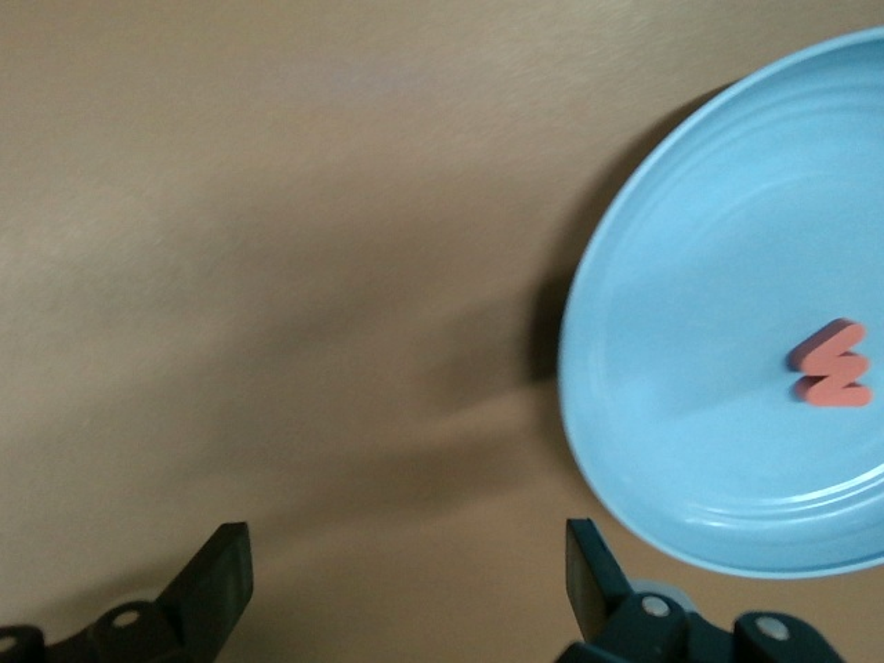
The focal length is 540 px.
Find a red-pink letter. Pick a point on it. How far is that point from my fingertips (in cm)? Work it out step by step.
Where the fingertips would meet: at (409, 528), depth ≈ 16.4 cm
Red-pink letter: at (833, 365), depth ≈ 19.8 cm
Forward = object depth - fingertip depth = 19.8 - 16.4 = 3.4 cm
Right of the fingertips ≈ 15.6 cm
Down from the fingertips ≈ -4.8 cm
Distance = √(forward² + right² + down²) = √(3.4² + 15.6² + (-4.8)²) = 16.7 cm
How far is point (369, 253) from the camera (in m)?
0.196
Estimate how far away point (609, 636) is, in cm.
9.4
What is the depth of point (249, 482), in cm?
22.9
